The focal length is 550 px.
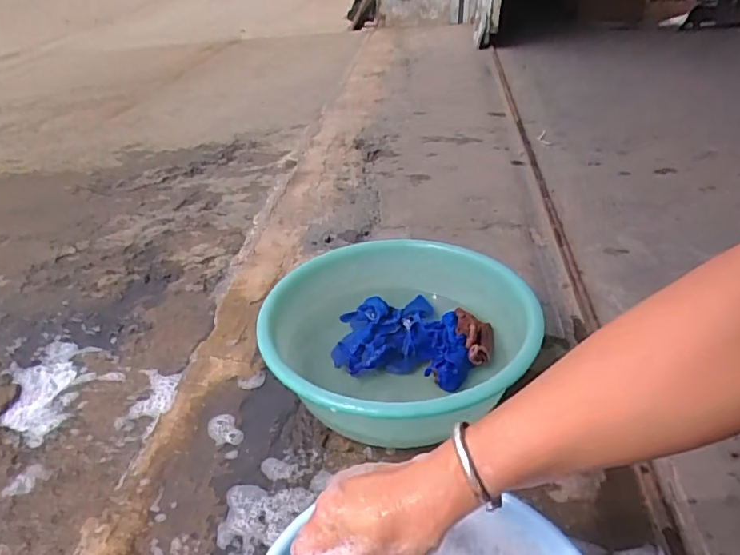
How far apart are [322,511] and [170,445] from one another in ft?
1.319

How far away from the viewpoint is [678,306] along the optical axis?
304 mm

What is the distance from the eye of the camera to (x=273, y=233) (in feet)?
3.722

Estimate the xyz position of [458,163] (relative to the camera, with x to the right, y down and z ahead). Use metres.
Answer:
(0.222, -0.288, 1.400)

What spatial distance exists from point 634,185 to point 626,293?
0.444 metres

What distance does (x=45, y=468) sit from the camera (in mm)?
681

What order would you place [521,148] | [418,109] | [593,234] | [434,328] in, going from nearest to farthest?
[434,328] < [593,234] < [521,148] < [418,109]

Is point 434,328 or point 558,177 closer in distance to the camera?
point 434,328

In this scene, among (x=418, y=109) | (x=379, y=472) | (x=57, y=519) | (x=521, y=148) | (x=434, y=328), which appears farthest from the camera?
(x=418, y=109)

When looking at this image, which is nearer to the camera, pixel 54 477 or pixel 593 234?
pixel 54 477

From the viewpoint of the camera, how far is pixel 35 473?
0.674 meters

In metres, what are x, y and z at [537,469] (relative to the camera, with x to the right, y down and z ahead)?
(0.099, 0.113, 0.329)

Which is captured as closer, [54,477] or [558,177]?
[54,477]

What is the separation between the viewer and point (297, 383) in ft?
1.989

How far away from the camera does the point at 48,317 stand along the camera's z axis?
971mm

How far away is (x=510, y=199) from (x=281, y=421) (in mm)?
725

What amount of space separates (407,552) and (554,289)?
27.02 inches

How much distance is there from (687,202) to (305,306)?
2.975 feet

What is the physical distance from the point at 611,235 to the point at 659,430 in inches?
34.94

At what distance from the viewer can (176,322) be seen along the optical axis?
0.915 m

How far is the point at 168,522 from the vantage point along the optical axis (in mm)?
602

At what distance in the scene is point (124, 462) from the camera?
0.673 metres

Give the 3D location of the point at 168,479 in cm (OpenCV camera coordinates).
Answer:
(-24.2, 24.2, 64.8)
